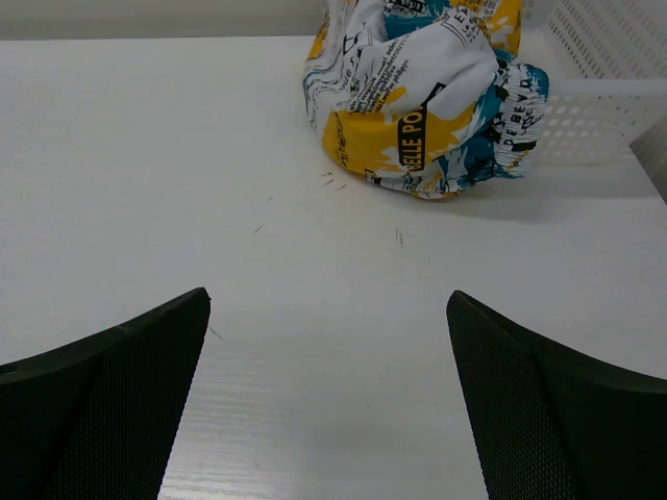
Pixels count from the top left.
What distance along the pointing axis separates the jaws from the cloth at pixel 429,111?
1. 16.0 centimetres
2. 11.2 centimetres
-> 1. 16.0 centimetres
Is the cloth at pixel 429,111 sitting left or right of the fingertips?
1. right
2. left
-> 1. right
